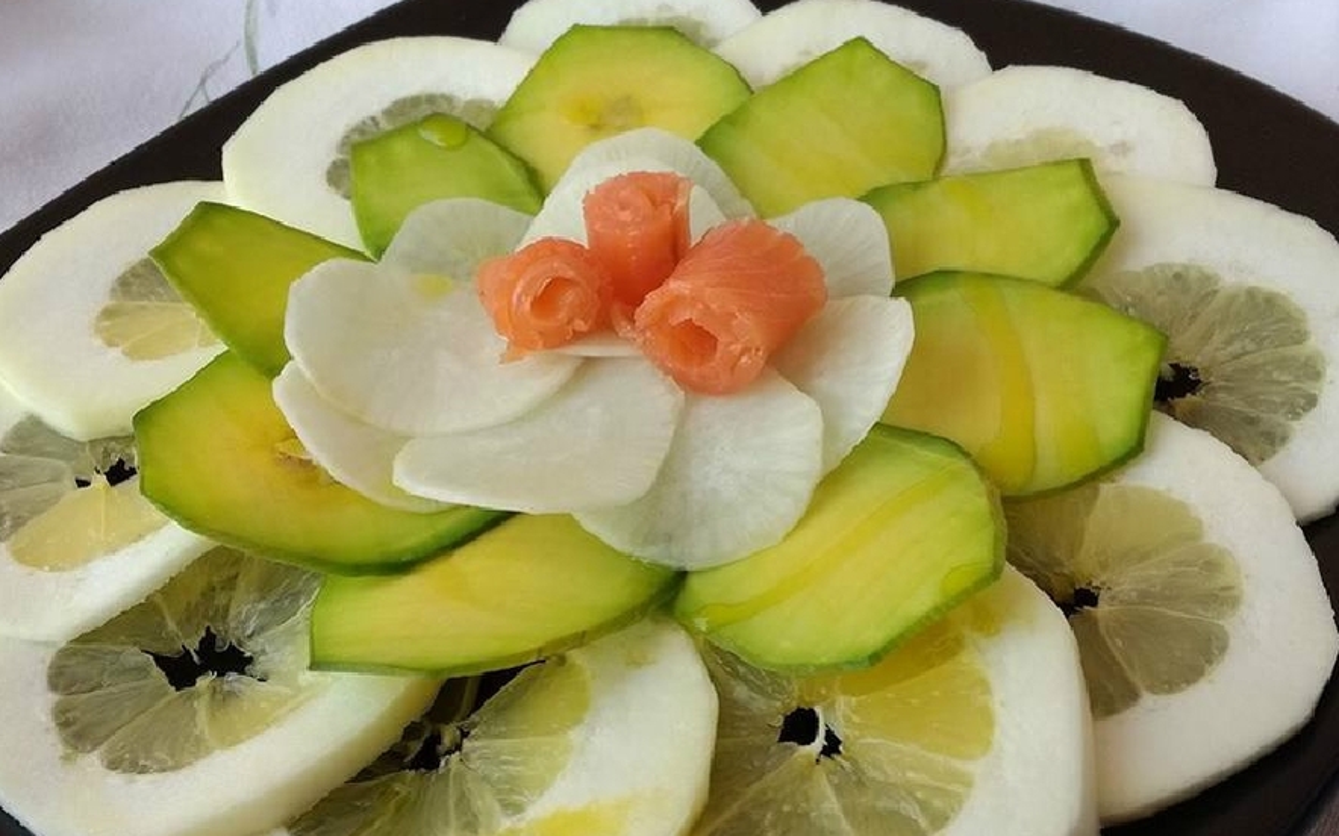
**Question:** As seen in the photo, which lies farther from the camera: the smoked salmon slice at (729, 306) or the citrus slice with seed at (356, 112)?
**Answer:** the citrus slice with seed

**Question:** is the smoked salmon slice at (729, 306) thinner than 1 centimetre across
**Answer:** no

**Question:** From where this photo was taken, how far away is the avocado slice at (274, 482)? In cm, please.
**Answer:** 45.9 centimetres

